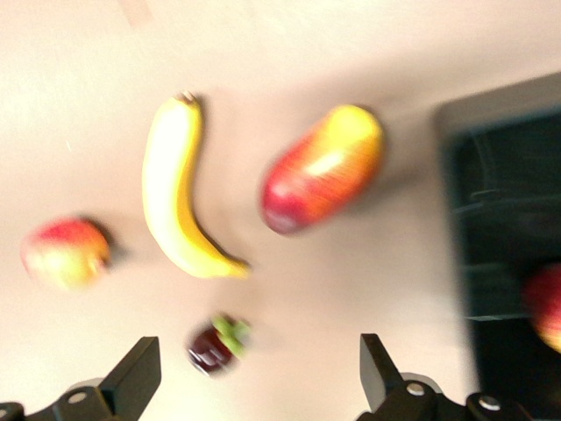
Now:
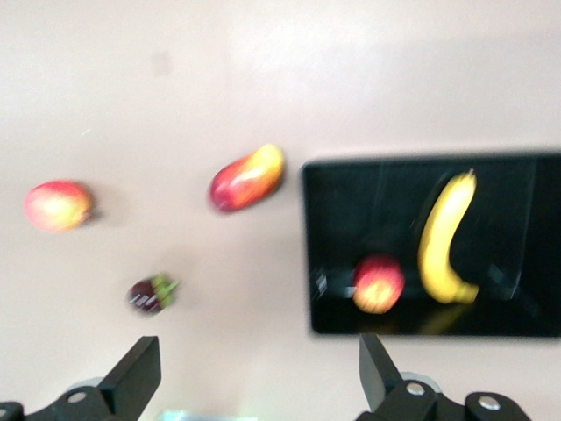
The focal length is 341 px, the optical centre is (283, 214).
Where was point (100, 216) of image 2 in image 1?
[128, 251]
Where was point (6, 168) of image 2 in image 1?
[5, 212]
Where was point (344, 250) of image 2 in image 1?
[502, 249]
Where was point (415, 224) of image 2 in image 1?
out of view
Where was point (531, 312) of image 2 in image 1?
out of view
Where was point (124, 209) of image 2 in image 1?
[153, 238]
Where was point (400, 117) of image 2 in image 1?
out of view
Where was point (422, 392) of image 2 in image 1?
on the gripper
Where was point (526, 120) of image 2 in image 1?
out of view
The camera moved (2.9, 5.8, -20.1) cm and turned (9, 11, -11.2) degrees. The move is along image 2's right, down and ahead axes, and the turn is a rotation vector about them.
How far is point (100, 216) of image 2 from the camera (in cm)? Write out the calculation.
Same point in image 1: (128, 251)
Lens distortion: small
Corrected for the turn = (128, 251) rotated by (-9, -11, 11.2) degrees = (24, 271)
Disparity in x = 24 - 100 = -76 px
Pixels from centre = 24 - 283 = -259 px
Depth = (focal length × move right - pixels from centre × move ahead) / disparity = (341 × 2.9 - (-259) × (-20.1)) / (-76) = (988.9 - 5205.9) / (-76) = -4217 / (-76) = 55.5 cm
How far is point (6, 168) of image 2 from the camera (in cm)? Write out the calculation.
Same point in image 1: (5, 212)
Lens distortion: small
Corrected for the turn = (5, 212) rotated by (-9, -11, 11.2) degrees = (-123, 198)
Disparity in x = -123 - 6 = -129 px
Pixels from centre = -123 - 283 = -406 px
Depth = (focal length × move right - pixels from centre × move ahead) / disparity = (341 × 2.9 - (-406) × (-20.1)) / (-129) = (988.9 - 8160.6) / (-129) = -7171.7 / (-129) = 55.6 cm
